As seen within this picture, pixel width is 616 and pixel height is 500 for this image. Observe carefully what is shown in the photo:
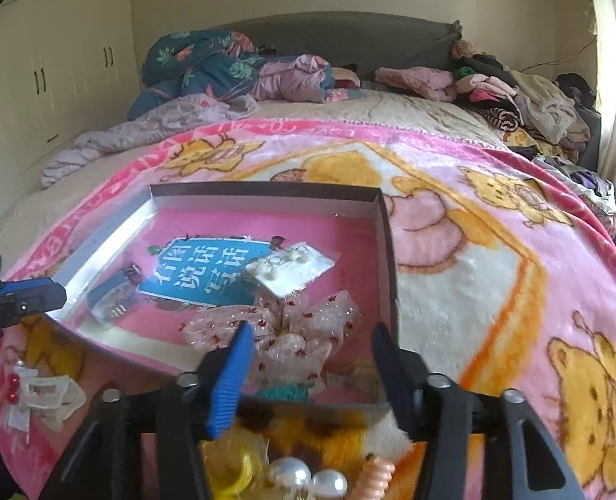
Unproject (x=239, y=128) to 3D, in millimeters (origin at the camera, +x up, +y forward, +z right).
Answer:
(291, 588, -165)

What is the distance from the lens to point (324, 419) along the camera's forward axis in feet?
0.41

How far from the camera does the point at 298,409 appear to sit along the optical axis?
116 mm

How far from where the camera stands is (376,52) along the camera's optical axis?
4.717 ft

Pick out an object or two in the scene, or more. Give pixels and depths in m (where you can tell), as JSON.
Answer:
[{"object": "sheer dotted bow", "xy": [336, 311], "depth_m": 0.164}, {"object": "orange spiral tie", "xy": [367, 496]}, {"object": "pearl clip", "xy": [305, 478], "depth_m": 0.097}, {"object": "rumpled quilt", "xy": [208, 69], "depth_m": 0.987}]

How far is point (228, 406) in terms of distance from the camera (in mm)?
73

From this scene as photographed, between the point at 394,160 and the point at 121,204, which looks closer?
the point at 121,204

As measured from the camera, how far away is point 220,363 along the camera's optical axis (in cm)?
8.3

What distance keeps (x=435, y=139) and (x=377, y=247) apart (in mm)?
488

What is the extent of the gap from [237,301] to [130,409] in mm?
148

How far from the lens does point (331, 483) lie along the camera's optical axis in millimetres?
94

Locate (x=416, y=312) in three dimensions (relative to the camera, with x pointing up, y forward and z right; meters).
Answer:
(-0.048, 0.195, 0.085)

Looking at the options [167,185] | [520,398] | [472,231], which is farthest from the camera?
[167,185]

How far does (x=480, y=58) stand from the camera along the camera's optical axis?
1147mm

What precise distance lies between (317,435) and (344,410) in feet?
0.13

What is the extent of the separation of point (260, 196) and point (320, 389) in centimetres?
22.0

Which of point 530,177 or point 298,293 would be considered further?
point 530,177

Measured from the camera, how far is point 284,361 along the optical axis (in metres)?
0.12
